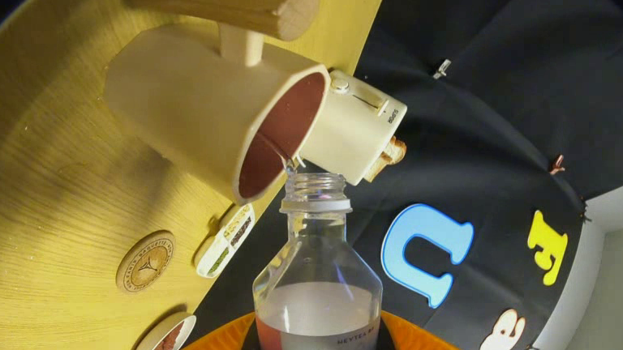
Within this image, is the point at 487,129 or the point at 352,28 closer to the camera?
the point at 352,28

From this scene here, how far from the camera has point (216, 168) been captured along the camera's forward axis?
90mm

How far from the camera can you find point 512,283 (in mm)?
717

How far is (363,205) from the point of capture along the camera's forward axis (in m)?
0.782

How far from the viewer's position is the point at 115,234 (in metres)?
0.164

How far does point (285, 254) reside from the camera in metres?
0.107

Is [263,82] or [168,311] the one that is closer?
[263,82]

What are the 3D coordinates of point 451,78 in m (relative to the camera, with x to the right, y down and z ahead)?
(0.597, -0.502, 0.980)

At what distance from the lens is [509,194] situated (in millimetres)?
862

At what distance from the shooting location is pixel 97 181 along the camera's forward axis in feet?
0.432

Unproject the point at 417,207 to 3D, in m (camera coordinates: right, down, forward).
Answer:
(0.339, 0.112, 0.798)

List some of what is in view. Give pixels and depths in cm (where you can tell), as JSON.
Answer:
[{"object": "small dish", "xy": [165, 339]}, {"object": "wooden table", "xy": [41, 168]}, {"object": "wooden handle", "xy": [226, 2]}, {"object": "clear plastic bottle", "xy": [316, 306]}, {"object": "round wooden coaster", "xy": [146, 261], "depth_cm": 21.3}, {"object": "cream cup", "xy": [211, 108], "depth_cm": 8.3}]

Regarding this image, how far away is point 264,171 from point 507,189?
1097 mm

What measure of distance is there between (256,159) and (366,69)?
41.51 inches

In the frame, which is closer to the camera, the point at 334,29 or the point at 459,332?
the point at 334,29

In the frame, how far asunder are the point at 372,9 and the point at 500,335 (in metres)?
1.267

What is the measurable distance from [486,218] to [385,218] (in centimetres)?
41.4

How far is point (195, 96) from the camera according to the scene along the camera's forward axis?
8.4 cm
